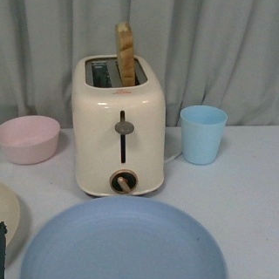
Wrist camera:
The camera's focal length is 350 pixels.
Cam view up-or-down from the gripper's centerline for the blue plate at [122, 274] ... down
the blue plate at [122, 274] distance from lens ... 399 millimetres
